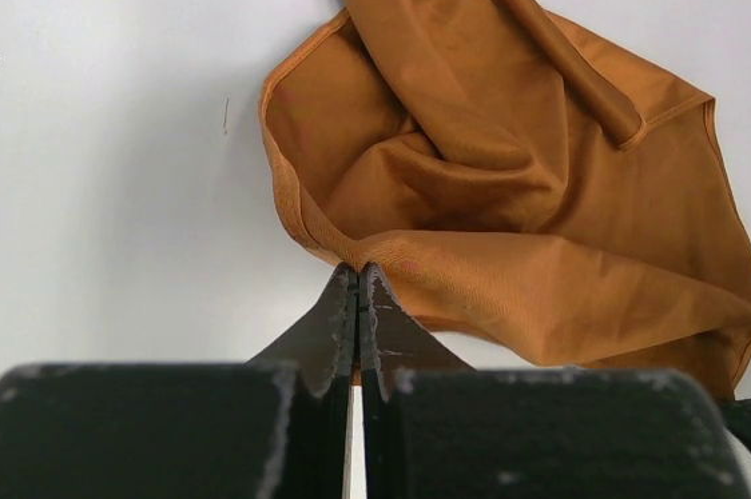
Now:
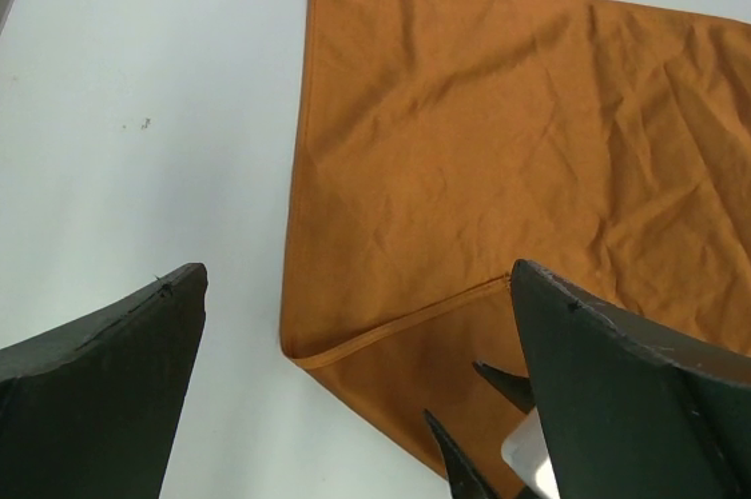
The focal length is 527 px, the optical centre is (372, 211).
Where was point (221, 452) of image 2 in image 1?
hidden
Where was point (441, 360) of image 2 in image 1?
hidden
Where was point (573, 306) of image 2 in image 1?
on the gripper
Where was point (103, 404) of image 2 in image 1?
on the gripper
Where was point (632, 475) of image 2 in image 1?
on the gripper
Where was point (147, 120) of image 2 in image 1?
out of view
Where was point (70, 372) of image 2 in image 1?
on the gripper
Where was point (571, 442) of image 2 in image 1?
on the gripper
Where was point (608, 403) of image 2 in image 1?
on the gripper
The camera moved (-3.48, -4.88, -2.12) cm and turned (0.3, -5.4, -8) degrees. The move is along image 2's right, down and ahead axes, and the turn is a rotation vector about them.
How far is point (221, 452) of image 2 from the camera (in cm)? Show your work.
In image 1: hidden, so can't triangulate
Depth by eye ≈ 32.9 cm
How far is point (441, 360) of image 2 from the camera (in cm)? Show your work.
In image 1: hidden, so can't triangulate
Depth by eye ≈ 36.0 cm
